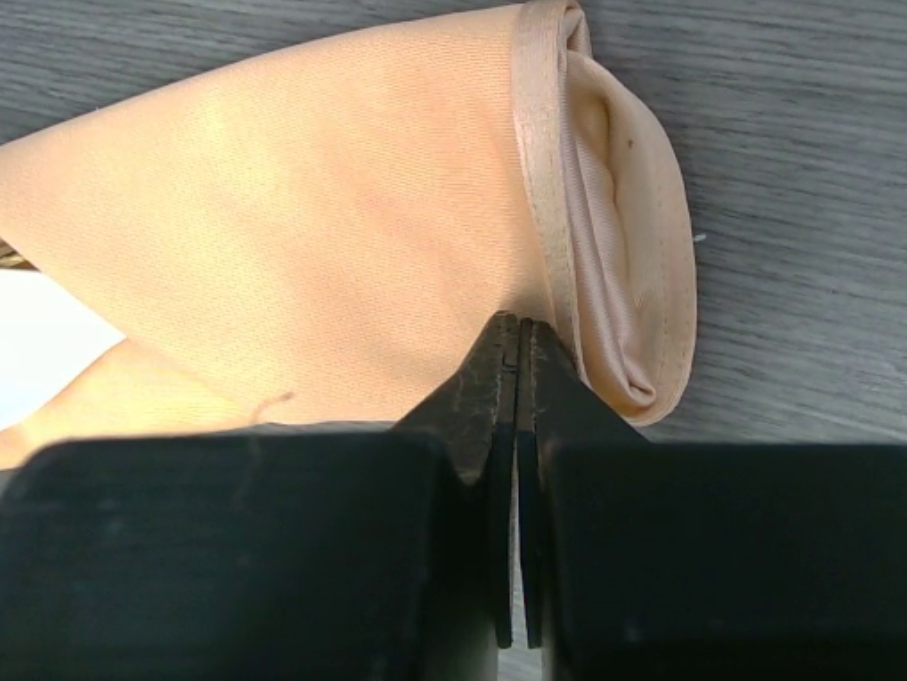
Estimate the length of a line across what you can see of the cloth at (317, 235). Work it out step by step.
Real size ≈ 8.2 cm
Opposite edges: (303, 46), (331, 419)
Size in the image = √((331 - 303)² + (419 - 46)²) = 374 px
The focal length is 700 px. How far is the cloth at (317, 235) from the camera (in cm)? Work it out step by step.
Depth = focal length × real size / size in the image = 700 × 8.2 / 374 = 15.3 cm
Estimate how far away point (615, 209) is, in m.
0.13
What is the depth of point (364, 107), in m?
0.14
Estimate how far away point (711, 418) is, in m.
0.15
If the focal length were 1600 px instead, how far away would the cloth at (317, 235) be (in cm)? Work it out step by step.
Depth = focal length × real size / size in the image = 1600 × 8.2 / 374 = 35.1 cm
